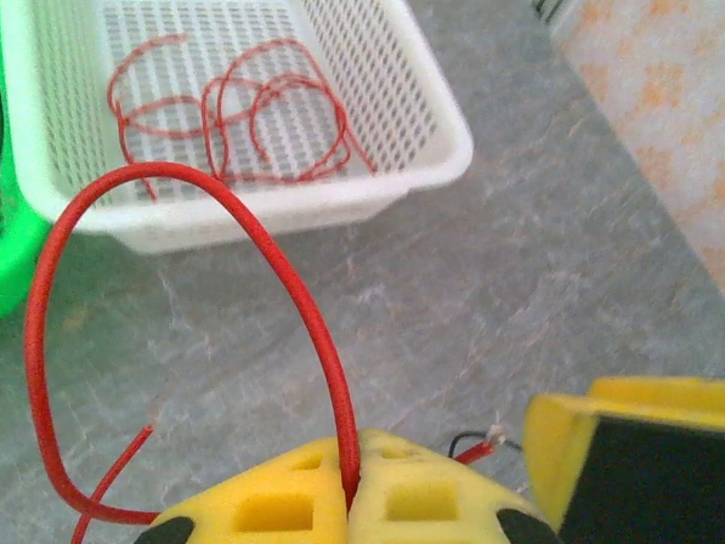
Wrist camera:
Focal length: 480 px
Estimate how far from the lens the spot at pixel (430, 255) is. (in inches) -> It's about 15.8 in away.
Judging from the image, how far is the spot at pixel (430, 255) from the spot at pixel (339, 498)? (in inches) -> That's roughly 13.5 in.
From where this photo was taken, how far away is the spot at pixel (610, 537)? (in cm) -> Depth: 10.6 cm.
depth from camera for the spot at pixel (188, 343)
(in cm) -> 31.7 cm, roughly.
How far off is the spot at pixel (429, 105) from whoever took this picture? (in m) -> Roughly 0.341 m from the viewpoint.
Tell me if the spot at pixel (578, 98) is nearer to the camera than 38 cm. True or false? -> False
